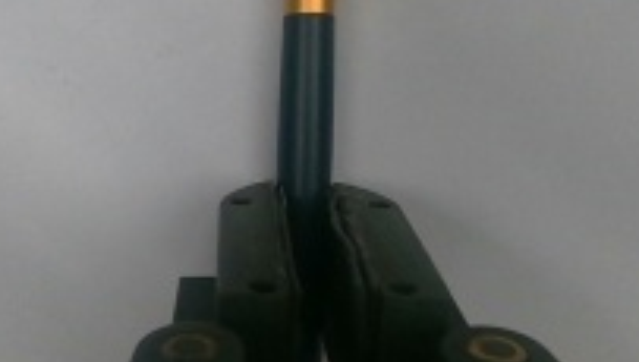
1. What depth would a depth sensor at the camera report for point <136, 80>?
10.5 cm
2. What is the depth value of point <577, 108>?
11.3 cm
3. how far between point <369, 347> and point <596, 193>
5.8 cm
4. Could you tell me how far apart point <577, 108> and point <136, 80> really are?
6.9 cm
5. How far apart are point <149, 203> and point <269, 80> in real space, point to point?
2.7 cm
